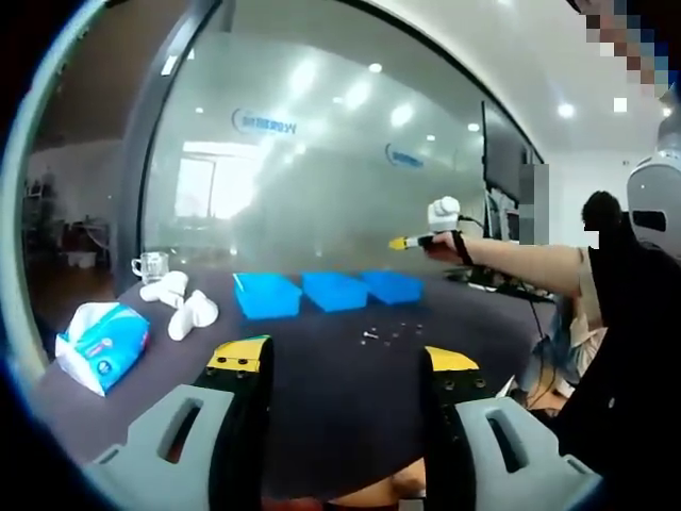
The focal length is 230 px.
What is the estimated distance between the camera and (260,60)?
0.596 m

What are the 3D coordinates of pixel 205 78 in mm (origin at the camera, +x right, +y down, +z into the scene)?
(-505, -598, 518)

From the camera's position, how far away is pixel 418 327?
16.25 inches

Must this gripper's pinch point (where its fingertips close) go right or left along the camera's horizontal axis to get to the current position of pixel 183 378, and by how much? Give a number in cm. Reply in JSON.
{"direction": "left", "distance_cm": 19.0}

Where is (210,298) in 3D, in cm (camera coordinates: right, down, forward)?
(-31.6, 12.2, 44.2)

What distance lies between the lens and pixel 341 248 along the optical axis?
2.882 feet

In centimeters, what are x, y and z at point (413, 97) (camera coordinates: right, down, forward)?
(34.8, -78.0, 96.8)

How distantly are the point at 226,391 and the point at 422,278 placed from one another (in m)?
0.888

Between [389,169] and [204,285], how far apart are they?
83.9 cm

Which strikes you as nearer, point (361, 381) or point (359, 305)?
point (361, 381)

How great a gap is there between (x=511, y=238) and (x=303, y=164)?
4.426 ft

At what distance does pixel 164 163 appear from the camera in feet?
1.700

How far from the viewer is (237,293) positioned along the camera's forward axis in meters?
0.439

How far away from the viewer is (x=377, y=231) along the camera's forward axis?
95.2cm

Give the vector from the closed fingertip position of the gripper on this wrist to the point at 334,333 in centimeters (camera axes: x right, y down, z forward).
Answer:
(-1.9, 10.3, 24.8)

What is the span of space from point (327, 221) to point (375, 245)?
24.3cm

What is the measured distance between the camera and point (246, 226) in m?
0.696

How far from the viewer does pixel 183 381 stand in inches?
6.83

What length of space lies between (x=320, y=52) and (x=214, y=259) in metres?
0.932

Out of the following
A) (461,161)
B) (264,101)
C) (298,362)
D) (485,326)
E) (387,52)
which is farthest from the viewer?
(461,161)

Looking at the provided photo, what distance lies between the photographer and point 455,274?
3.050 ft

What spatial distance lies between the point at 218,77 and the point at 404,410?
3.296 feet

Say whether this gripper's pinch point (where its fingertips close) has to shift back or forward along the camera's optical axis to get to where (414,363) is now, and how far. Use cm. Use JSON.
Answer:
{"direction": "forward", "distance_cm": 16.2}

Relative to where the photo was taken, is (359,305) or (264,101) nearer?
(359,305)

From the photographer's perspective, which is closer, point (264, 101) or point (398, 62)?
point (264, 101)

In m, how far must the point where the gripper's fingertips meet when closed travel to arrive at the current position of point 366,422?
0.136

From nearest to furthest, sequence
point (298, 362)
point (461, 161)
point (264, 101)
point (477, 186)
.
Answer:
point (298, 362) < point (264, 101) < point (461, 161) < point (477, 186)
